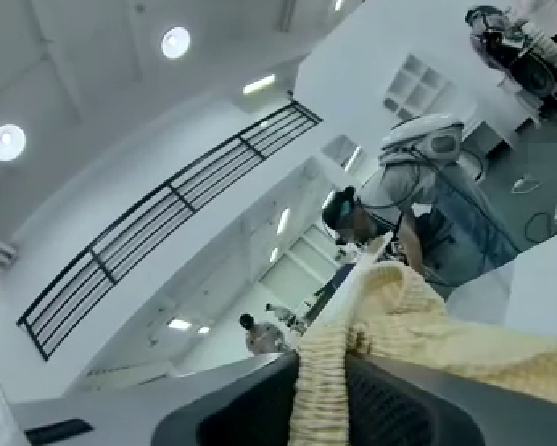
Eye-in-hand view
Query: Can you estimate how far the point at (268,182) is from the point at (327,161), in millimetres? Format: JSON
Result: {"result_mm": 1173}
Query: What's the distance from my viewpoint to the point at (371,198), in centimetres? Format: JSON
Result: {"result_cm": 108.6}
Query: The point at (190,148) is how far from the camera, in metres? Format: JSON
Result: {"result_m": 4.292}
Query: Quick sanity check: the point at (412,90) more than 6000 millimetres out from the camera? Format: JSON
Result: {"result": false}
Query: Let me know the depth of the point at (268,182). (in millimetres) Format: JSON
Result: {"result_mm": 3862}
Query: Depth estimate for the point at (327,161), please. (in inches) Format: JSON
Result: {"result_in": 165.3}
